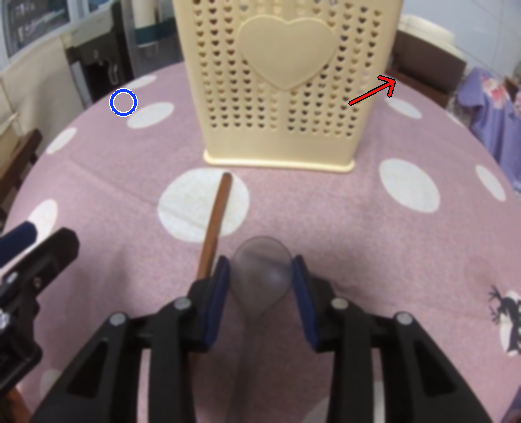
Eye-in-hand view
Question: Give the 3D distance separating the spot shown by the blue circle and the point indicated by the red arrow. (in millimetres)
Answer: 546 millimeters.

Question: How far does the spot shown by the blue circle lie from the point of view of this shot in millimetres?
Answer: 293 millimeters.

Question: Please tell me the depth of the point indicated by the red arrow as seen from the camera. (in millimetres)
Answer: 362 millimeters.

